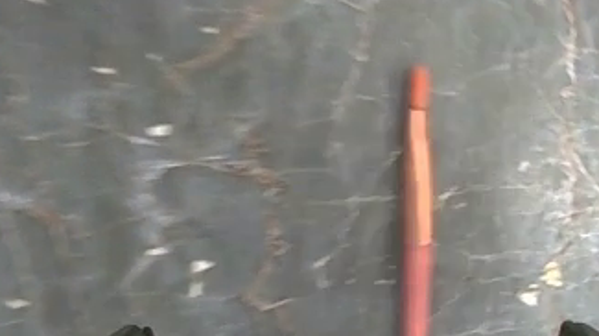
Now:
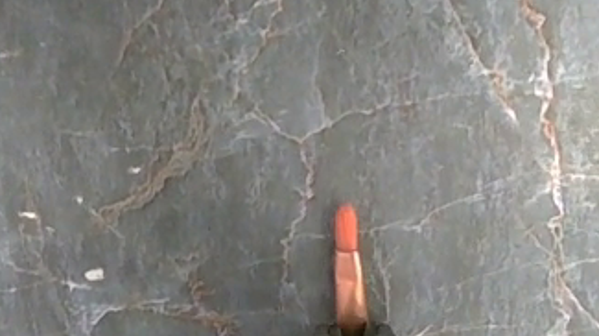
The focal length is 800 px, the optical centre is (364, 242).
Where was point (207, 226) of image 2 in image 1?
[269, 85]
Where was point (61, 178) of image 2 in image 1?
[139, 35]
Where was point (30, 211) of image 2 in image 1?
[106, 66]
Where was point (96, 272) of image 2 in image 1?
[162, 127]
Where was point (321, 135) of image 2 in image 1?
[378, 4]
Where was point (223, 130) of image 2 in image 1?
out of view
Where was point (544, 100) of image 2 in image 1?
out of view
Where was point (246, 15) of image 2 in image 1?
out of view
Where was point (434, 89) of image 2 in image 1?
out of view
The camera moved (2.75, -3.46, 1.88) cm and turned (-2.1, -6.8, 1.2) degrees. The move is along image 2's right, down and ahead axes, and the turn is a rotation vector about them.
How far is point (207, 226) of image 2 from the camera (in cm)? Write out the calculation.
In image 1: (269, 85)
Lens distortion: small
Without the rotation = (269, 85) rotated by (2.1, 6.8, -1.2) degrees = (360, 57)
Disparity in y = 57 - 226 = -169 px
Pixels from centre = 57 - 242 = -185 px
Depth = (focal length · move down - pixels from centre · move ahead) / disparity = (800 · (-3.46) - (-185) · 1.88) / (-169) = (-2768 - (-347.8)) / (-169) = -2420.2 / (-169) = 14.3 cm
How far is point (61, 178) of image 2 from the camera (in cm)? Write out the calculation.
In image 1: (139, 35)
Lens distortion: small
Without the rotation = (139, 35) rotated by (2.1, 6.8, -1.2) degrees = (232, 13)
Disparity in x = 232 - 61 = 171 px
Pixels from centre = 232 - 364 = -132 px
Depth = (focal length · move right - pixels from centre · move ahead) / disparity = (800 · 2.75 - (-132) · 1.88) / 171 = (2200 - (-248.16)) / 171 = 2448.16 / 171 = 14.3 cm
